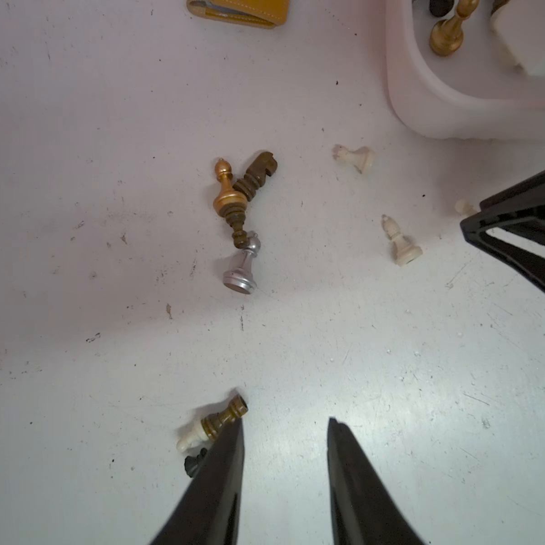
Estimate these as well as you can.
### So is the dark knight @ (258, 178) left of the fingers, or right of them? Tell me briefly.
Left for the dark knight @ (258, 178).

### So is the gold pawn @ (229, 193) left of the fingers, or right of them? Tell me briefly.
Left for the gold pawn @ (229, 193).

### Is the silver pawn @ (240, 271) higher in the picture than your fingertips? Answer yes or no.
Yes.

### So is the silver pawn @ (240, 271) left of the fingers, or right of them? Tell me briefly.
Left for the silver pawn @ (240, 271).

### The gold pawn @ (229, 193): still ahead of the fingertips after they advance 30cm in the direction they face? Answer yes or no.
no

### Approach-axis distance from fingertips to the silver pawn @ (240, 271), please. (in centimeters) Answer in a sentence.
The silver pawn @ (240, 271) is 13.0cm ahead.

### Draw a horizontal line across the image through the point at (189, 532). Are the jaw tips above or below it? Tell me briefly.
The jaw tips appear above the point at (189, 532) in the image.

